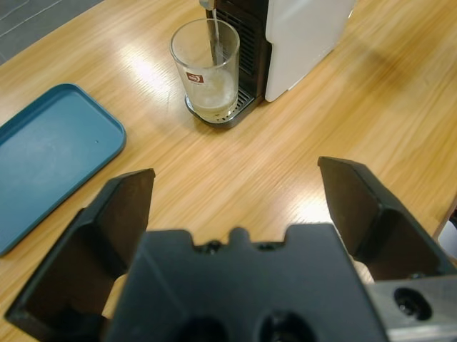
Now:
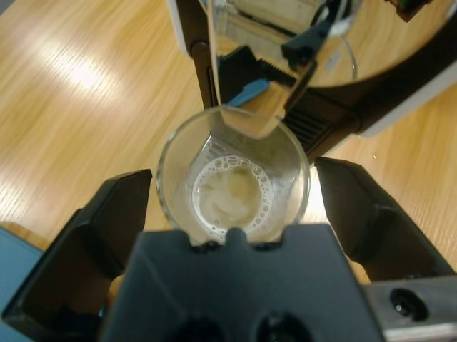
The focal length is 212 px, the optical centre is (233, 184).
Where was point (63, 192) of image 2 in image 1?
[122, 86]
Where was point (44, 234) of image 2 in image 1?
[104, 103]
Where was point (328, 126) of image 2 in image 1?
[253, 34]
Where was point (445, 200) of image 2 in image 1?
[364, 145]
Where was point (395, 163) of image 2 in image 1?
[332, 115]
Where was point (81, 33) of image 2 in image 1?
[159, 11]
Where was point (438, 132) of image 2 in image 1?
[374, 104]
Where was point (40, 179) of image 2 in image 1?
[111, 77]
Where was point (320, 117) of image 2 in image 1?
[249, 28]
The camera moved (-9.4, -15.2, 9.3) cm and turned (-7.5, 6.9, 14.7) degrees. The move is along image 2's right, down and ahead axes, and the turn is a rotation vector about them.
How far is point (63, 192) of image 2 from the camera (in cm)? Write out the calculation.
Same point in image 1: (122, 86)
Lens distortion: small
With the camera's turn undone = (122, 86) rotated by (7.5, -6.9, -14.7) degrees = (49, 81)
Parallax in y = 81 - 192 = -111 px
Pixels from centre = 81 - 184 = -103 px
Depth = (focal length * move down - pixels from centre * move ahead) / parallax = (212 * (-15.2) - (-103) * 9.3) / (-111) = (-3222.4 - (-957.9)) / (-111) = -2264.5 / (-111) = 20.4 cm
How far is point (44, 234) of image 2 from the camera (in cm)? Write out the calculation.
Same point in image 1: (104, 103)
Lens distortion: small
With the camera's turn undone = (104, 103) rotated by (7.5, -6.9, -14.7) degrees = (34, 105)
Parallax in y = 105 - 234 = -129 px
Pixels from centre = 105 - 184 = -79 px
Depth = (focal length * move down - pixels from centre * move ahead) / parallax = (212 * (-15.2) - (-79) * 9.3) / (-129) = (-3222.4 - (-734.7)) / (-129) = -2487.7 / (-129) = 19.3 cm
